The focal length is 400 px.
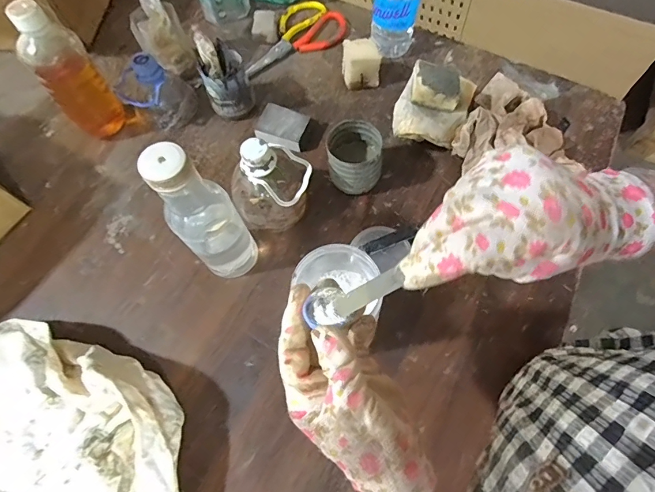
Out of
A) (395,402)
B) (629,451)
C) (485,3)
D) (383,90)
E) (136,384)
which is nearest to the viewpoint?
(629,451)

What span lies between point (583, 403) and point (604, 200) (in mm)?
138

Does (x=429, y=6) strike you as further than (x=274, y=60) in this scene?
Yes

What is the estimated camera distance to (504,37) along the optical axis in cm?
125.0

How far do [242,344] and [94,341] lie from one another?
0.541 feet

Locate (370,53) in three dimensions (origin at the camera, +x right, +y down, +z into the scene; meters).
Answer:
(0.065, -0.278, 0.582)

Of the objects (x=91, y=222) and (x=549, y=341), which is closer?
(x=549, y=341)

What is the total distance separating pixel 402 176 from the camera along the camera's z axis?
0.574 metres

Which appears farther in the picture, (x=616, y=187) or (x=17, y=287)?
(x=17, y=287)

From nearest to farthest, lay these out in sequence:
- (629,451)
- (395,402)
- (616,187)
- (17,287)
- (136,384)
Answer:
(629,451) → (616,187) → (395,402) → (136,384) → (17,287)

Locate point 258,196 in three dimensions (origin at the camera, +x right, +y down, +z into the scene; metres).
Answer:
(-0.079, -0.058, 0.488)

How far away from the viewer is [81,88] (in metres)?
0.555

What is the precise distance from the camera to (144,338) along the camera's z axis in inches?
19.62

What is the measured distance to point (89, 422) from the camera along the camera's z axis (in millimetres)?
427

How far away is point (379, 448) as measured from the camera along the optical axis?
0.250 metres

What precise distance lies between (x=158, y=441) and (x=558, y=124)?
0.666 m

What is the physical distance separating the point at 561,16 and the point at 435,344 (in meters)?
1.127

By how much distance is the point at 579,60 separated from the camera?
1.172 meters

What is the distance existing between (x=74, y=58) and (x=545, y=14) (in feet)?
3.910

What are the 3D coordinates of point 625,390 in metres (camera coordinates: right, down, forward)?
(0.187, 0.090, 0.233)

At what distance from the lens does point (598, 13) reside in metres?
1.019

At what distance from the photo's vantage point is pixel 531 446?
0.878 ft

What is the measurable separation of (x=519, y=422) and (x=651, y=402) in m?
0.105
